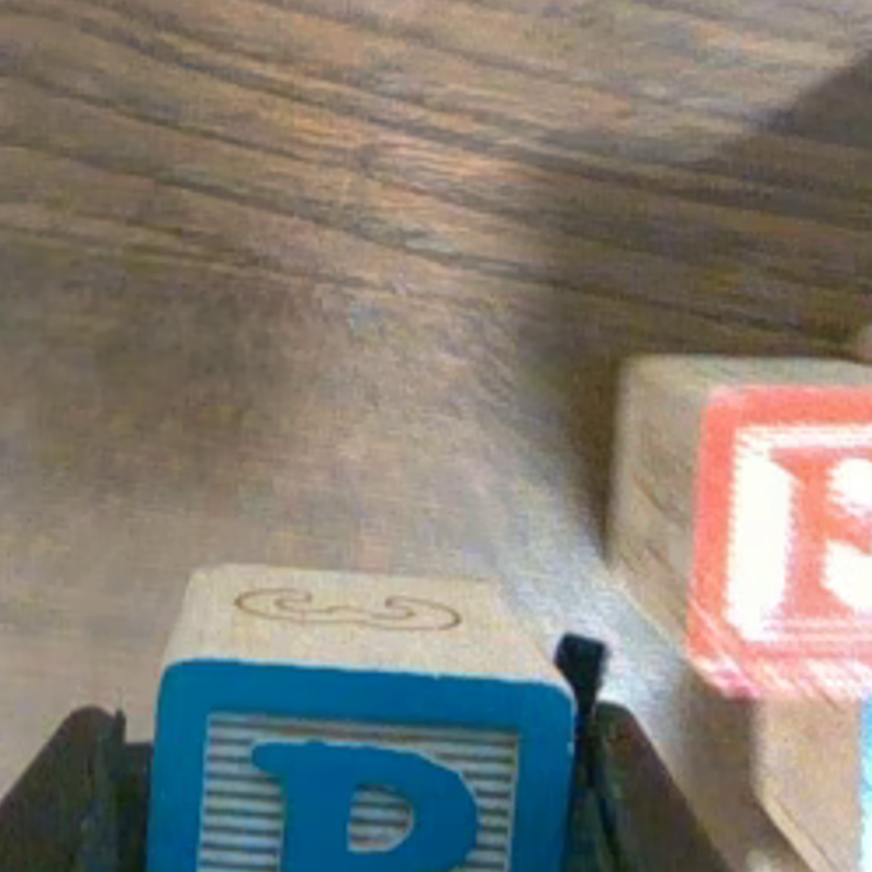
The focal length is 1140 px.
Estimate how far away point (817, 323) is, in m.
0.143
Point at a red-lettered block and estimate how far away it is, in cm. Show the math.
Location: (859, 502)
Opposite edges: (854, 386), (854, 695)
Span in pixels = 695 - 386 = 309 px
Real span: about 3.3 cm
Distance = focal length * real span / span in pixels = 1140 * 3.3 / 309 = 12.2 cm
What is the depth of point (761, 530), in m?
0.114
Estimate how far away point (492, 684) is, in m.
0.077
